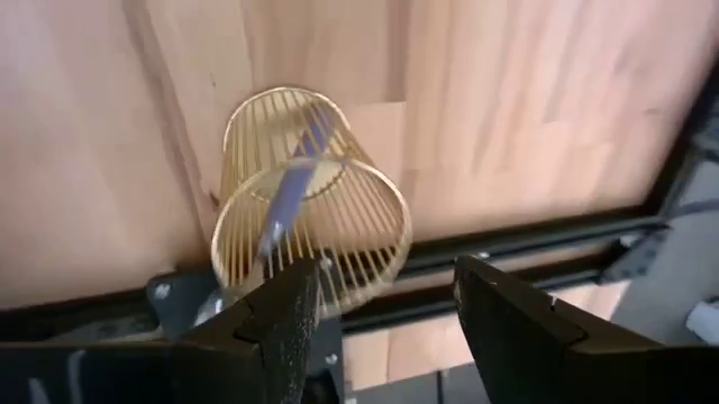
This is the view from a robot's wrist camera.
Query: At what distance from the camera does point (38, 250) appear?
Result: 21.8cm
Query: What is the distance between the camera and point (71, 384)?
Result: 3.6cm
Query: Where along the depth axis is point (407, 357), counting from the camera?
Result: 37.2cm
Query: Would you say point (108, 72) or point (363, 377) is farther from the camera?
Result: point (363, 377)
